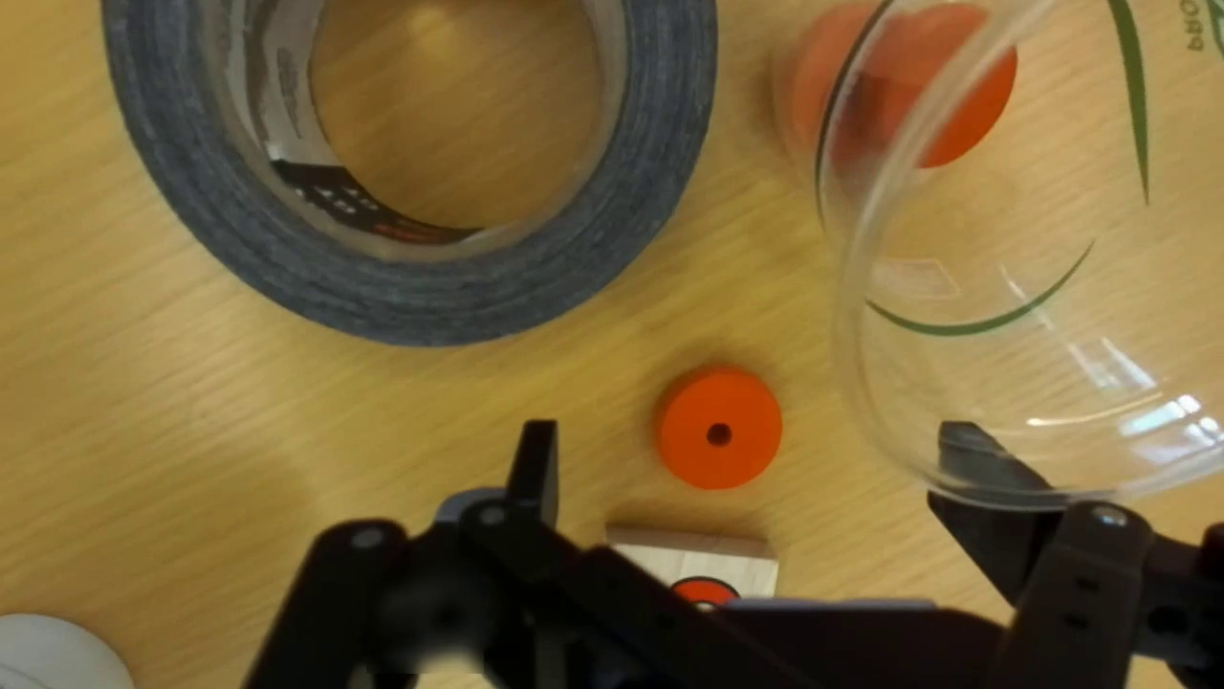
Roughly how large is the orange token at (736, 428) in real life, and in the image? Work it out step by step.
Actual size ≈ 3.7 cm
Edges: (656, 428), (781, 428)
Size in the image = 781 - 656 = 125 px
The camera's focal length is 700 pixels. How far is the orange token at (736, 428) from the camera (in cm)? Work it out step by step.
Distance from the camera = focal length · actual size / size in the image = 700 · 3.7 / 125 = 20.7 cm
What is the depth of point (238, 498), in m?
0.211
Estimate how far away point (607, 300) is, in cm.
20.2
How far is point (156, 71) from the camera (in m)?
0.139
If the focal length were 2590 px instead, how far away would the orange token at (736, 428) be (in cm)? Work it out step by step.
Distance from the camera = focal length · actual size / size in the image = 2590 · 3.7 / 125 = 76.7 cm
